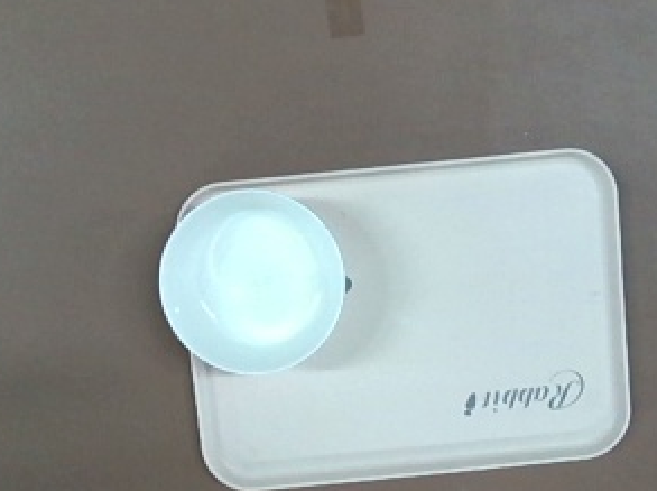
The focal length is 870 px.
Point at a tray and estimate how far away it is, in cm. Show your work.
Location: (505, 308)
Opposite edges: (394, 167), (421, 473)
Size in pixels = √((421 - 394)² + (473 - 167)²) = 307 px
Physical size ≈ 21.9 cm
Depth = focal length × physical size / size in pixels = 870 × 21.9 / 307 = 62.1 cm
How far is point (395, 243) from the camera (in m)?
0.609
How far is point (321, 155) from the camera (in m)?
0.603
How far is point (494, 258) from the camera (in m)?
0.610
